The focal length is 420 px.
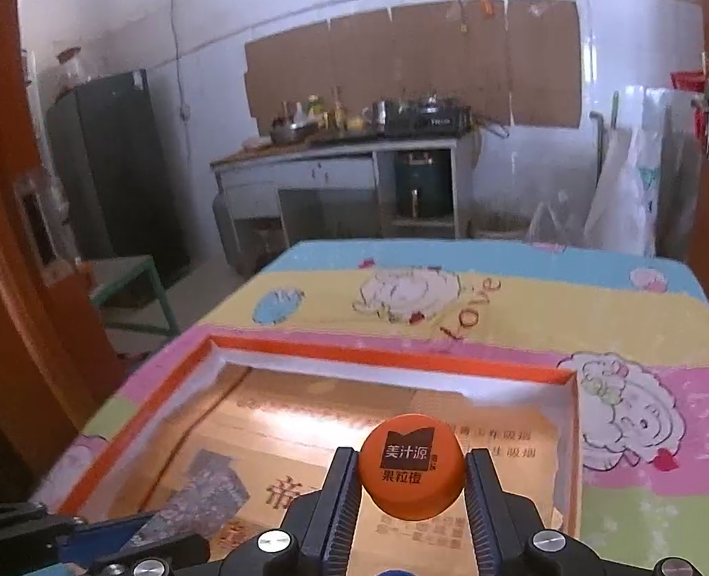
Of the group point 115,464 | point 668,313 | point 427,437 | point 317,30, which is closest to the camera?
point 427,437

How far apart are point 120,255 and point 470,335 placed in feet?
8.642

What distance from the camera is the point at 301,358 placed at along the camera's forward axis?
32.7 cm

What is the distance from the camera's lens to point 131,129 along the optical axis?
2352mm

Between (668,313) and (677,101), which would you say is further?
(677,101)

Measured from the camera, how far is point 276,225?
2.139 meters

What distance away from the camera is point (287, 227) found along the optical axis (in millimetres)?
2048

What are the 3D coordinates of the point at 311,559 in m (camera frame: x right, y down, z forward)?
(-0.010, 0.052, 0.070)

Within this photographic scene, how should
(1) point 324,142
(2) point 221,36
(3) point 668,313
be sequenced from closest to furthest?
(3) point 668,313 < (1) point 324,142 < (2) point 221,36

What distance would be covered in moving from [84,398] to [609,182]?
1.556 metres

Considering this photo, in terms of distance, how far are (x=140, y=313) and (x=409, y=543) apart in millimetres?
2478

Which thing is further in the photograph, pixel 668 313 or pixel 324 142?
pixel 324 142

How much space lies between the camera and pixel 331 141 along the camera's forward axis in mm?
1758

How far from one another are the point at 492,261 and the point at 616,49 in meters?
1.808

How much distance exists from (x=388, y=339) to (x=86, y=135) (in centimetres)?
253.6

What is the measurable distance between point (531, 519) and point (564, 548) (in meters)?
0.014

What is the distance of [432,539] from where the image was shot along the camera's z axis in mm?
187

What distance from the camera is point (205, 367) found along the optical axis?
0.352 m

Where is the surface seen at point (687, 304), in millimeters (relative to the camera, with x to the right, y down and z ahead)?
(335, 4, 336)

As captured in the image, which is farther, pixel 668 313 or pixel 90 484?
pixel 668 313

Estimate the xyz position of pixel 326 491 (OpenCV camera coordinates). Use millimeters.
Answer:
(-8, 48, 94)

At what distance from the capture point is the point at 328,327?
401 millimetres

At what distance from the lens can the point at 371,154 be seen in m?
1.690
